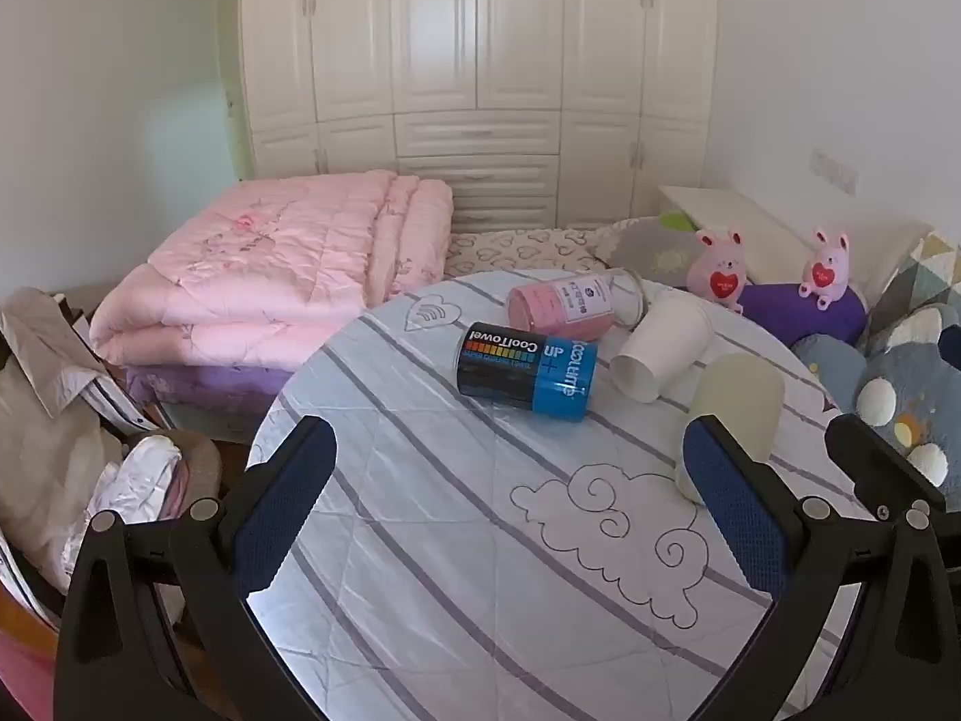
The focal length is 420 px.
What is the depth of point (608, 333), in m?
0.437
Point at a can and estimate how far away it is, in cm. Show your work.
Location: (529, 371)
Edge pixels: (456, 356), (591, 384)
Span in pixels = √((591 - 456)² + (384 - 356)²) = 138 px
True span ≈ 10.8 cm
Depth = focal length × true span / span in pixels = 420 × 10.8 / 138 = 32.9 cm
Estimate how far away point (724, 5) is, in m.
1.446
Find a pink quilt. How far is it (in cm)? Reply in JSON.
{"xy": [260, 278], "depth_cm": 81.8}
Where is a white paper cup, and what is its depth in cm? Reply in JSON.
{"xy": [673, 333], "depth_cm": 35.0}
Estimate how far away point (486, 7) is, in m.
1.545
